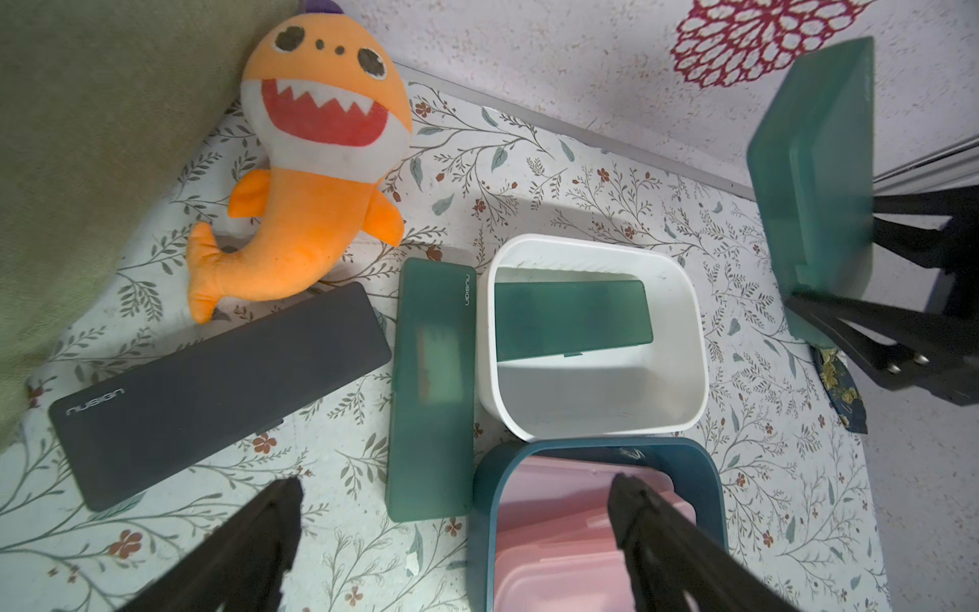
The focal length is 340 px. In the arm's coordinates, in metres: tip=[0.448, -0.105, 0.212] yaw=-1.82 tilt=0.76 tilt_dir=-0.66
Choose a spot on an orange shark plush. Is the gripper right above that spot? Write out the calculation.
Orange shark plush: at (312, 158)
Where the gripper would land: (376, 422)
Error right in the image ~ -0.058 m
Error up in the image ~ 0.165 m
Image right, in the arm's axes = (cos(yaw), sin(yaw)) = (cos(-1.82), sin(-1.82)) = (-0.247, -0.969)
Image up, in the arm's axes = (-sin(yaw), cos(yaw)) = (0.969, -0.247)
Move = error right * image right + error up * image up = -0.058 * (-0.247, -0.969) + 0.165 * (0.969, -0.247) = (0.174, 0.015) m
New position = tip + move = (0.448, -0.105) + (0.174, 0.015) = (0.622, -0.090) m
Length of the move = sqrt(0.174**2 + 0.015**2) = 0.175 m
Lined up (within 0.02 m)? 0.175 >= 0.02, so no
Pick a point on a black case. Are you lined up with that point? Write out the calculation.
Black case: at (212, 391)
Where the gripper would land: (376, 422)
Error right in the image ~ -0.110 m
Error up in the image ~ 0.025 m
Image right, in the arm's axes = (cos(yaw), sin(yaw)) = (cos(-1.82), sin(-1.82)) = (-0.247, -0.969)
Image up, in the arm's axes = (-sin(yaw), cos(yaw)) = (0.969, -0.247)
Move = error right * image right + error up * image up = -0.110 * (-0.247, -0.969) + 0.025 * (0.969, -0.247) = (0.051, 0.100) m
New position = tip + move = (0.448, -0.105) + (0.051, 0.100) = (0.499, -0.005) m
Length of the move = sqrt(0.051**2 + 0.100**2) = 0.112 m
Lined up (within 0.02 m)? 0.112 >= 0.02, so no
